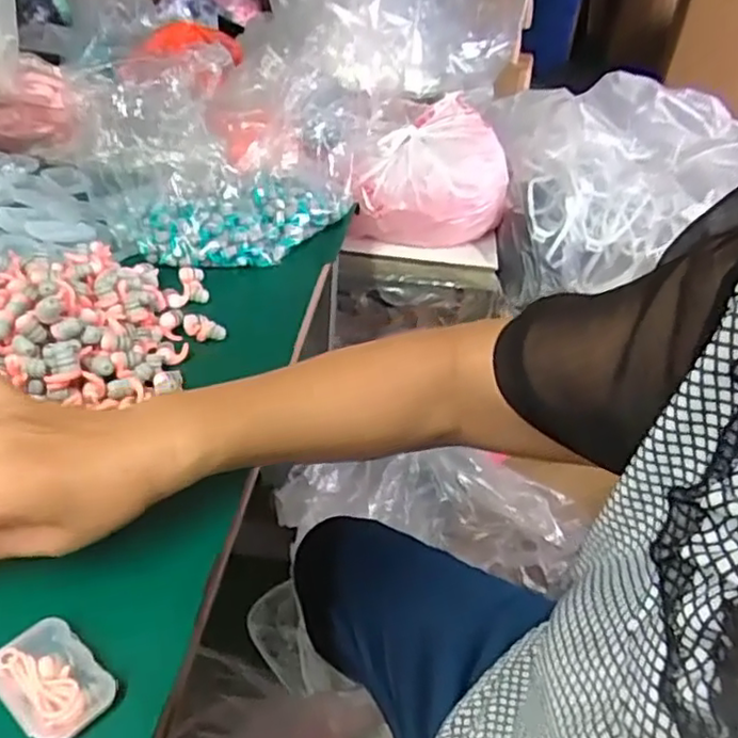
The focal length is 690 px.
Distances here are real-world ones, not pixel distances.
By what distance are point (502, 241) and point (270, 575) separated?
615 millimetres

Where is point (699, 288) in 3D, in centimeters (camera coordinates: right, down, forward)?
(13.6, -3.3, 28.6)

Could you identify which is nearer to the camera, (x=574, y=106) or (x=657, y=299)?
(x=657, y=299)

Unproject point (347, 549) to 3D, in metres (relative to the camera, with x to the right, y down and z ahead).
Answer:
(-0.021, 0.176, 0.678)

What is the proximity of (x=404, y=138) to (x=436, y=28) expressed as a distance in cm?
37.8

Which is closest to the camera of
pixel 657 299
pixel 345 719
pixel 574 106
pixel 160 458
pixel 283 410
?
pixel 657 299

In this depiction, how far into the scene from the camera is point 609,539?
1.095ft

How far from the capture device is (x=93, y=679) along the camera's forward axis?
0.313 m

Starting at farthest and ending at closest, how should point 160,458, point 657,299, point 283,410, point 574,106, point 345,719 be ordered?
point 574,106 > point 345,719 > point 283,410 > point 160,458 > point 657,299

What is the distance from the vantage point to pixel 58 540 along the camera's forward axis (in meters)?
0.334

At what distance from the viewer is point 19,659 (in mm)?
315

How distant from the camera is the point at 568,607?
334 mm

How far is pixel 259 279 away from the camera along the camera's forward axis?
0.632 metres

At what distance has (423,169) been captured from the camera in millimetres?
785

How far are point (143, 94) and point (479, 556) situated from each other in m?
0.692

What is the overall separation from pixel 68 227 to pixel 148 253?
3.40 inches

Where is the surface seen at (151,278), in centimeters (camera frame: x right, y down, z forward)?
(-18.4, -7.6, 58.9)

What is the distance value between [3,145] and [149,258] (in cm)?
37.8

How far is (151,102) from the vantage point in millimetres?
676

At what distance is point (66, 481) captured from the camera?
1.046ft

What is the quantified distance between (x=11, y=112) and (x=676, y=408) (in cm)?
81.6

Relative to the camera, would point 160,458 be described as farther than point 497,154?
No

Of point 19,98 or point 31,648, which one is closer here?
point 31,648
